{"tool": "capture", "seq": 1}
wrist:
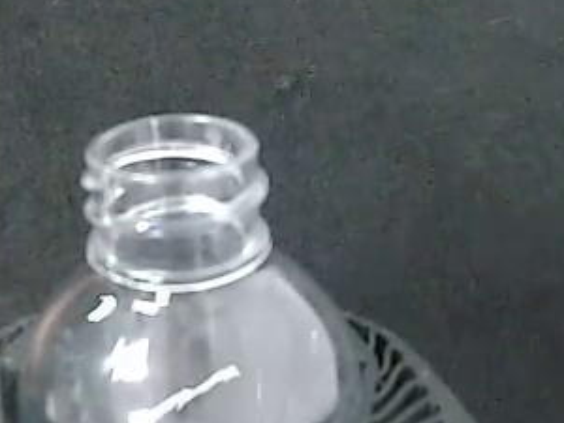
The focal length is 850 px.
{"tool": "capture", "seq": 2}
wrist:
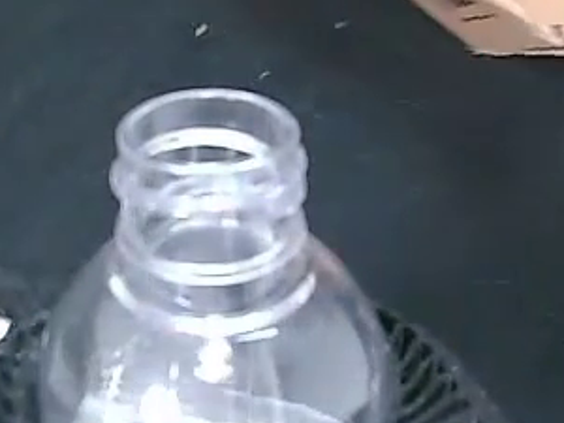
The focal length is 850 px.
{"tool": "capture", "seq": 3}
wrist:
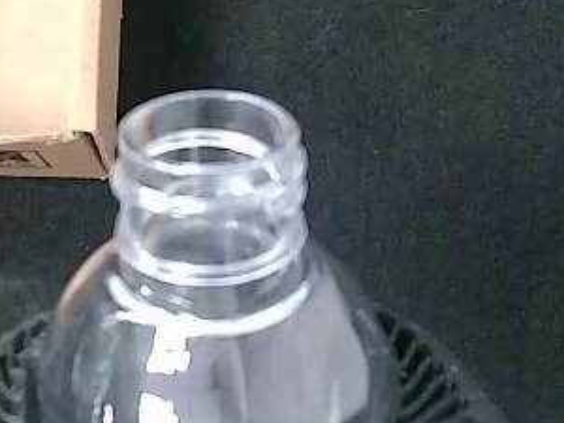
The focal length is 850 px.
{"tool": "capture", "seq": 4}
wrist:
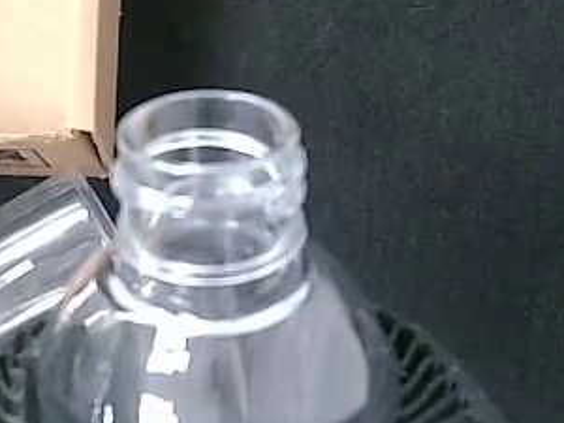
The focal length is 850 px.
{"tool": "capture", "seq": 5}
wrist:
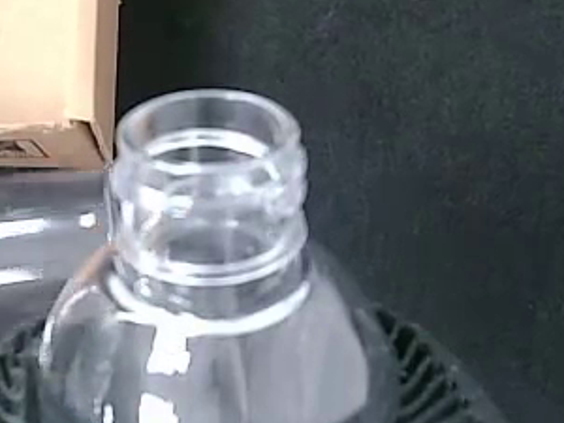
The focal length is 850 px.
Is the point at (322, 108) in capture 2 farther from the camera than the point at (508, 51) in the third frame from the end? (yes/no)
no
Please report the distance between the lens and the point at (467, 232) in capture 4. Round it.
10 in
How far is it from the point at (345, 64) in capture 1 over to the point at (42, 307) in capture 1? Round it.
5 in
